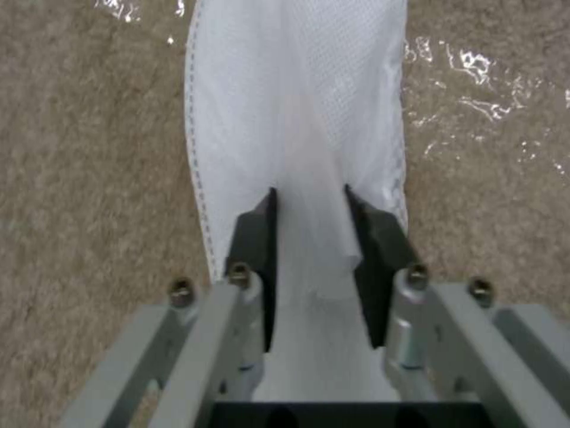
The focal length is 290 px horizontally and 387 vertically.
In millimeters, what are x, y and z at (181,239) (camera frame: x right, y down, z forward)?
(-50, 9, 138)

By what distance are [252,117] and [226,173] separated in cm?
2.3

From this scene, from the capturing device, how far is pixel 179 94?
0.140 m

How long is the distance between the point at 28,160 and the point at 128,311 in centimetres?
7.5

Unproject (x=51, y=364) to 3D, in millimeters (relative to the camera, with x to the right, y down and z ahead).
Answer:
(-113, 54, 138)

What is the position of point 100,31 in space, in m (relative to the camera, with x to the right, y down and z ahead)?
(-0.091, -0.068, 0.141)

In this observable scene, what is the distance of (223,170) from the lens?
0.443ft

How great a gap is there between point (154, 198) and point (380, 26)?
0.121 m

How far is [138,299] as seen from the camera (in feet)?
0.456

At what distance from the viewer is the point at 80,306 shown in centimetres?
13.7

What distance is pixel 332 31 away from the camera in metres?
0.128

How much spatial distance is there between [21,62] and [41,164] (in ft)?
0.133

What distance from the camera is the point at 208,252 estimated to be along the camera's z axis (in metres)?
0.136

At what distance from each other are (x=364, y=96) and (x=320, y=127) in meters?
0.024

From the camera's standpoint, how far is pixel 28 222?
0.141 metres

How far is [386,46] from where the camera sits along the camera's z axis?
13.1 centimetres

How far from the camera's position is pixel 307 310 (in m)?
0.133
